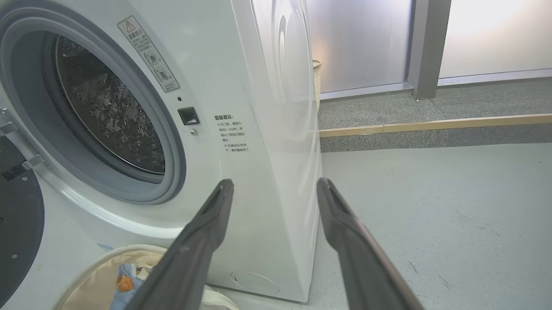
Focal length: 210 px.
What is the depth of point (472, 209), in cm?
58.4
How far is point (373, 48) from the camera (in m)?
0.99
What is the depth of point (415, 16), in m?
0.88
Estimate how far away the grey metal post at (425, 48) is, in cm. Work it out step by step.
Real size ~ 12.8 cm
Edges: (410, 47), (442, 50)
Size in the image = sqrt((442 - 410)**2 + (50 - 47)**2) = 32 px
Depth = focal length * real size / size in the image = 210 * 12.8 / 32 = 84.0 cm
